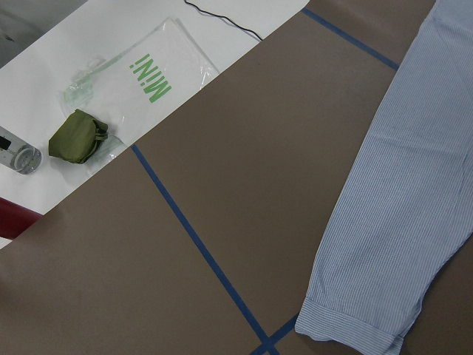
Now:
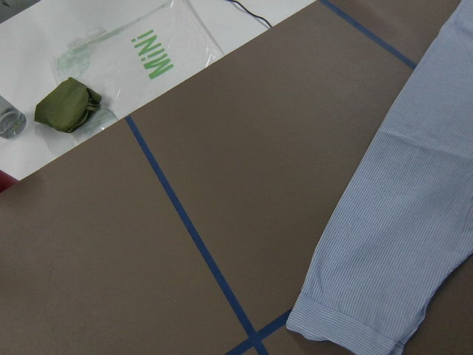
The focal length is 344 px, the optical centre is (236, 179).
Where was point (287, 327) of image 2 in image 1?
[295, 330]
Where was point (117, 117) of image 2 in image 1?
[124, 144]
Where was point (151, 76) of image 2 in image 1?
[151, 100]
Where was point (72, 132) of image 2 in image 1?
[85, 162]
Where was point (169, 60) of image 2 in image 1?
[167, 82]
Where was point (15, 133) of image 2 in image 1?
[33, 168]
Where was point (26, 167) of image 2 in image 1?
[46, 200]
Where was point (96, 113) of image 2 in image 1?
[104, 141]
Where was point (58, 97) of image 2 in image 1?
[68, 130]
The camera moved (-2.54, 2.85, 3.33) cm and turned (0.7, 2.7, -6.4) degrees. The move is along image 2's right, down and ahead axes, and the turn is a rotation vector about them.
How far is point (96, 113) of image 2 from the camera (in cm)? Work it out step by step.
In image 1: (104, 141)
Lens distortion: small
With the camera's turn undone = (104, 141) rotated by (-0.7, -2.7, 6.4) degrees = (90, 129)
Shift in y = 129 − 113 = 16 px
Pixels from centre = 129 − 179 = -50 px
Depth = (focal length × move down − pixels from centre × move ahead) / shift = (344 × 2.85 − (-50) × 3.33) / 16 = (980.4 − (-166.5)) / 16 = 1146.9 / 16 = 71.7 cm
